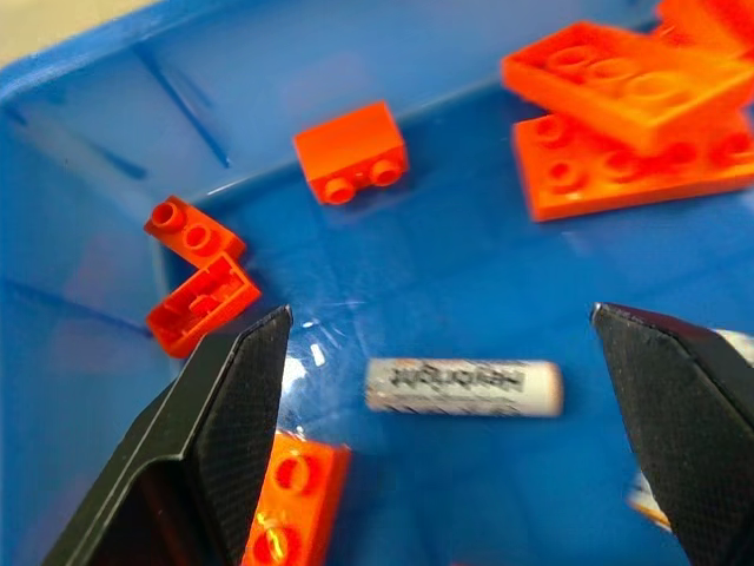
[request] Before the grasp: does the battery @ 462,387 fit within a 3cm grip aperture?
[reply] Yes
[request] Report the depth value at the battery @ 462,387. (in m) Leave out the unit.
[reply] 0.127
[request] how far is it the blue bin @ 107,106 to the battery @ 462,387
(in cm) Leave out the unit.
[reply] 12.7
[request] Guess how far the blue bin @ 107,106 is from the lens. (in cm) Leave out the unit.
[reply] 13.1
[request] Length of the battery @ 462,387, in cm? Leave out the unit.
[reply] 5.3
